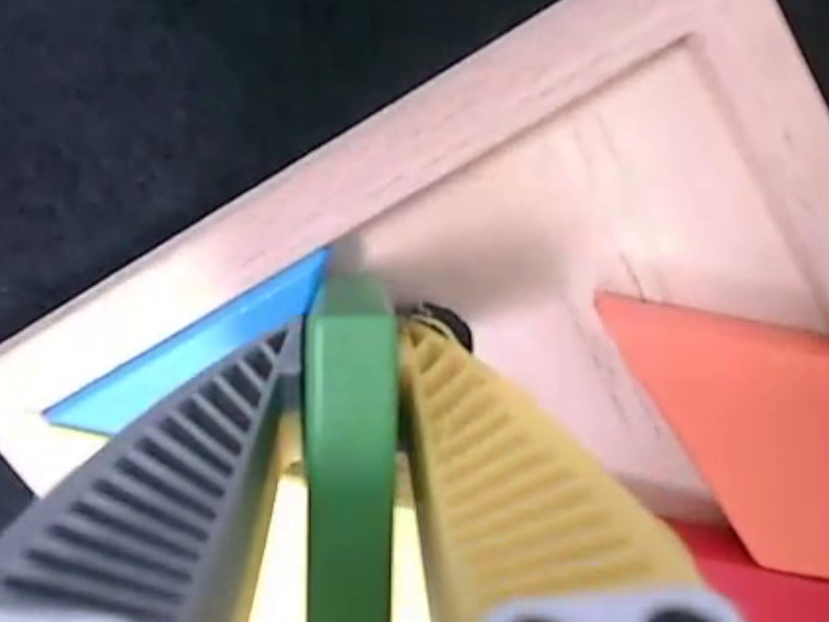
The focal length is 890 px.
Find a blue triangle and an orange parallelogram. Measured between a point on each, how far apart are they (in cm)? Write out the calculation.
Blue triangle: pixel (198, 349), depth ~ 12.1 cm
Orange parallelogram: pixel (794, 437), depth ~ 12.1 cm
Difference across the image ~ 8.2 cm
Depth difference = 12.1 - 12.1 = 0.0 cm
Distance = sqrt(difference across the image**2 + depth difference**2) = sqrt(8.2**2 + 0.0**2) = 8.2 cm
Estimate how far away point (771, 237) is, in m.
0.117
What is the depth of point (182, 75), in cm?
11.1
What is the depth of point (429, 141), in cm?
11.2
